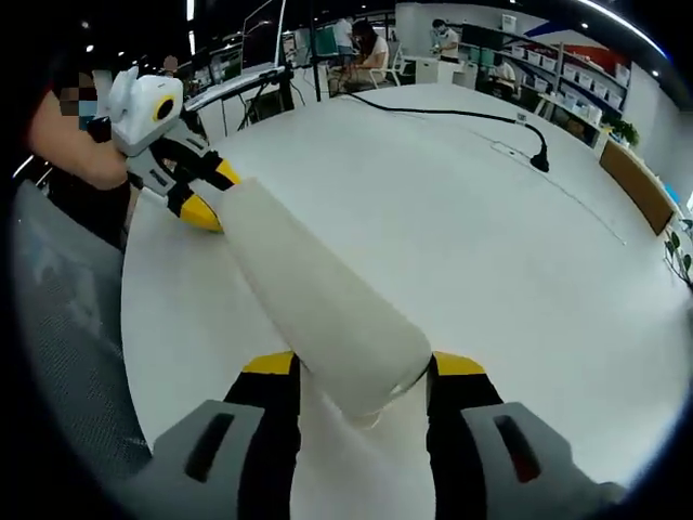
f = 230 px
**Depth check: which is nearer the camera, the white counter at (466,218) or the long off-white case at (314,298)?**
The long off-white case.

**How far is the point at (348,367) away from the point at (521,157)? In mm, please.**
419 mm.

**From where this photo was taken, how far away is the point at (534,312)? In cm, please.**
14.2 cm.

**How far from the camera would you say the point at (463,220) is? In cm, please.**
20.8 cm.

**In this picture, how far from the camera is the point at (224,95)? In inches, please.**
15.0 in.

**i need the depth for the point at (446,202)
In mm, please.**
225 mm.

